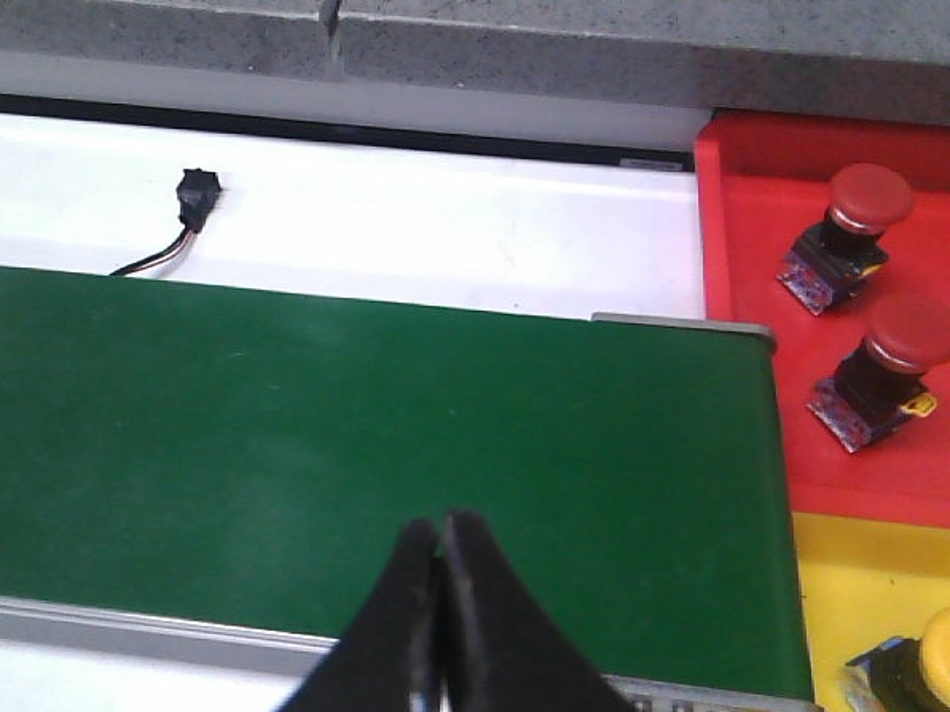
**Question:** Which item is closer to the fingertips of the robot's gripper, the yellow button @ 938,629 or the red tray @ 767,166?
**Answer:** The yellow button

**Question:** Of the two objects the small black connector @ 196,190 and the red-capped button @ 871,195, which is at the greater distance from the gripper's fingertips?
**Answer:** The small black connector

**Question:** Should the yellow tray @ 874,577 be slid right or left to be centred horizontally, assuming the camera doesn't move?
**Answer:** Left

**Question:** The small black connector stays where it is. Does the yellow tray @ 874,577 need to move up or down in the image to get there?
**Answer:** Up

